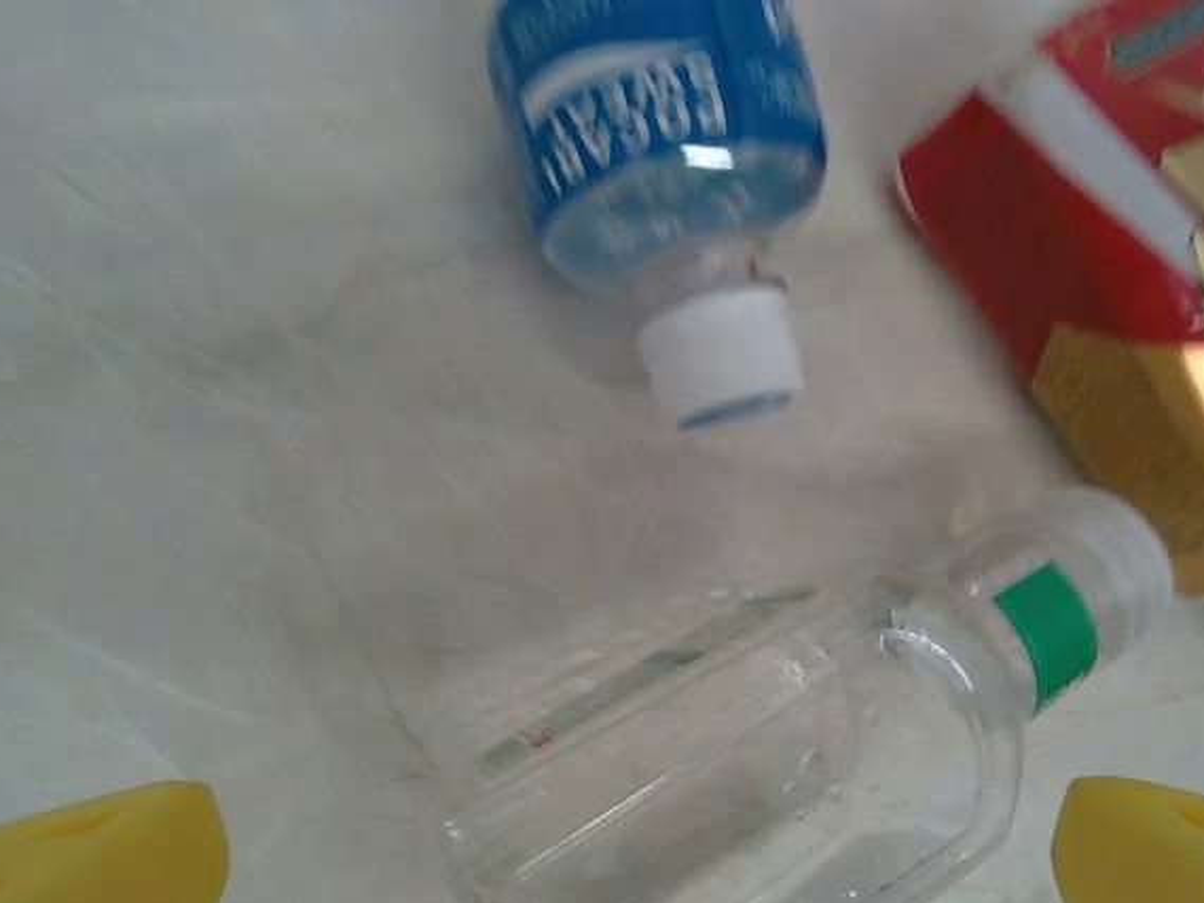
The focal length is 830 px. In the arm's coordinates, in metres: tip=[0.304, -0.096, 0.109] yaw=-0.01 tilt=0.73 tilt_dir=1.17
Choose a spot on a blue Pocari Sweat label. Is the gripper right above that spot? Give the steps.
Blue Pocari Sweat label: pixel (608, 85)
Spot straight below the gripper: (500, 760)
Offset right in the picture ~ 0.005 m
Offset up in the picture ~ 0.118 m
Picture right, in the arm's axes = (cos(yaw), sin(yaw)) = (cos(-0.01), sin(-0.01)) = (1.000, -0.010)
Picture up, in the arm's axes = (-sin(yaw), cos(yaw)) = (0.010, 1.000)
Move = offset right * picture right + offset up * picture up = 0.005 * (1.000, -0.010) + 0.118 * (0.010, 1.000) = (0.006, 0.118) m
New position = tip + move = (0.304, -0.096) + (0.006, 0.118) = (0.310, 0.022) m
Length of the move = sqrt(0.006**2 + 0.118**2) = 0.118 m
Lined up (within 0.02 m)? 0.118 >= 0.02, so no
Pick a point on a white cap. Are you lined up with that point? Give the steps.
White cap: pixel (720, 354)
Spot straight below the gripper: (500, 760)
Offset right in the picture ~ 0.031 m
Offset up in the picture ~ 0.077 m
Picture right, in the arm's axes = (cos(yaw), sin(yaw)) = (cos(-0.01), sin(-0.01)) = (1.000, -0.010)
Picture up, in the arm's axes = (-sin(yaw), cos(yaw)) = (0.010, 1.000)
Move = offset right * picture right + offset up * picture up = 0.031 * (1.000, -0.010) + 0.077 * (0.010, 1.000) = (0.032, 0.077) m
New position = tip + move = (0.304, -0.096) + (0.032, 0.077) = (0.336, -0.019) m
Length of the move = sqrt(0.032**2 + 0.077**2) = 0.083 m
Lined up (within 0.02 m)? 0.083 >= 0.02, so no
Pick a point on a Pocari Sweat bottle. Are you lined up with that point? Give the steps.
Pocari Sweat bottle: pixel (665, 121)
Spot straight below the gripper: (500, 760)
Offset right in the picture ~ 0.014 m
Offset up in the picture ~ 0.111 m
Picture right, in the arm's axes = (cos(yaw), sin(yaw)) = (cos(-0.01), sin(-0.01)) = (1.000, -0.010)
Picture up, in the arm's axes = (-sin(yaw), cos(yaw)) = (0.010, 1.000)
Move = offset right * picture right + offset up * picture up = 0.014 * (1.000, -0.010) + 0.111 * (0.010, 1.000) = (0.015, 0.111) m
New position = tip + move = (0.304, -0.096) + (0.015, 0.111) = (0.319, 0.015) m
Length of the move = sqrt(0.015**2 + 0.111**2) = 0.112 m
Lined up (within 0.02 m)? 0.112 >= 0.02, so no
